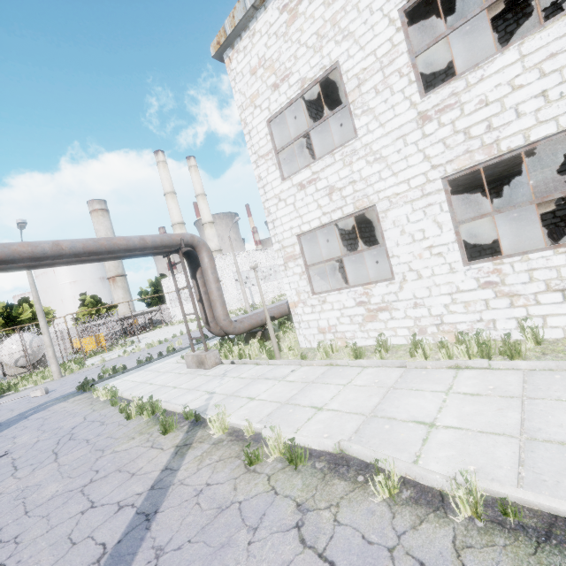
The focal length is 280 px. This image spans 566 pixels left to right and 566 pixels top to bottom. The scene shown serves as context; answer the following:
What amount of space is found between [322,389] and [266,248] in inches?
1511

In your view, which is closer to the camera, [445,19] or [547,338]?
[547,338]

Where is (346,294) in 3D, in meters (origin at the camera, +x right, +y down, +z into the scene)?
(1.95, 0.34, 8.73)

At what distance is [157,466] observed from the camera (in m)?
4.92

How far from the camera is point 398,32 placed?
658 centimetres

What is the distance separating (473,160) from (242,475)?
24.4 feet

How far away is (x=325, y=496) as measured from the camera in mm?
3311

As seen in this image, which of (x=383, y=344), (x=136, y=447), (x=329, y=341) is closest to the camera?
(x=136, y=447)

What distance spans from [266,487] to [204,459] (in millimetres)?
1541

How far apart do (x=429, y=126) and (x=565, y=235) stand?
6296 millimetres

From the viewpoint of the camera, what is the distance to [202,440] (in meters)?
5.41

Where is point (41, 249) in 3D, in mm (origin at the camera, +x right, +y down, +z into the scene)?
(-6647, -911, 7777)

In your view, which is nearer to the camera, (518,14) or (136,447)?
(136,447)

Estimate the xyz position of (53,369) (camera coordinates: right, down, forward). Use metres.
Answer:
(-15.33, 5.76, 18.91)

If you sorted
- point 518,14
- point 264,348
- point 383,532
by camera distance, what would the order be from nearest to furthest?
point 383,532
point 264,348
point 518,14

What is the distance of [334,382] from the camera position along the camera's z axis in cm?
648

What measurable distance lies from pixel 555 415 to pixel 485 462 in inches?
52.8

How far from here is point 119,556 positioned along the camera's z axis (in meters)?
3.23

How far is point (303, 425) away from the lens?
4.98 meters

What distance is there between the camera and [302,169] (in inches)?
354

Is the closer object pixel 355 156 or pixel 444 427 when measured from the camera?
pixel 444 427

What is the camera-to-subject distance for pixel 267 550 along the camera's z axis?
283 centimetres

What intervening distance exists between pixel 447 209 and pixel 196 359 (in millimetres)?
9806
